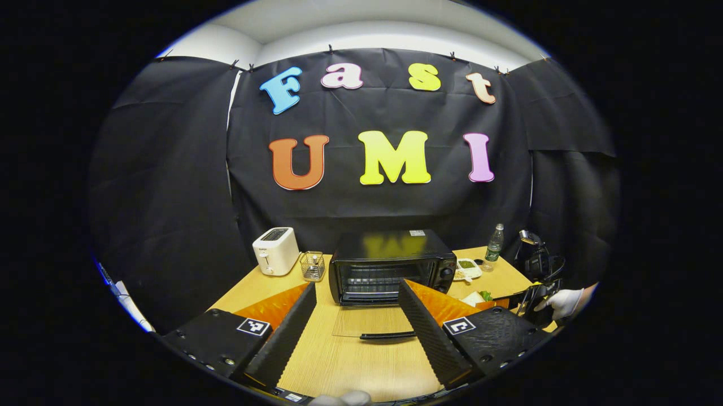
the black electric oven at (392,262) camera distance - 39.0 cm
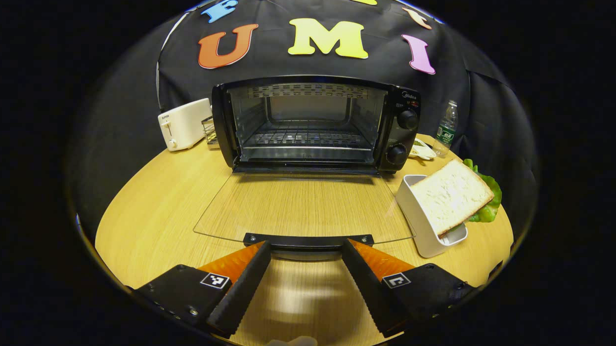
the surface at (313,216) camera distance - 20.3 cm
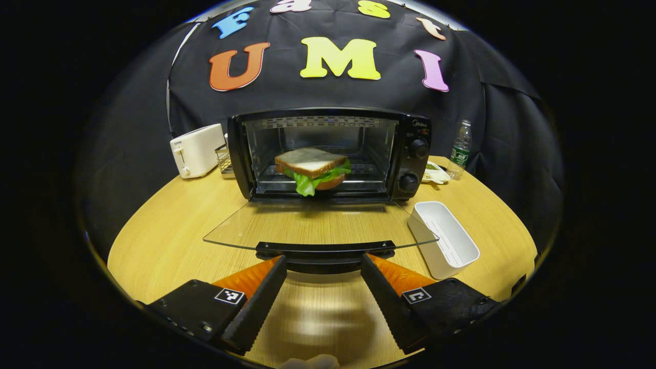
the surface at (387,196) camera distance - 28.1 cm
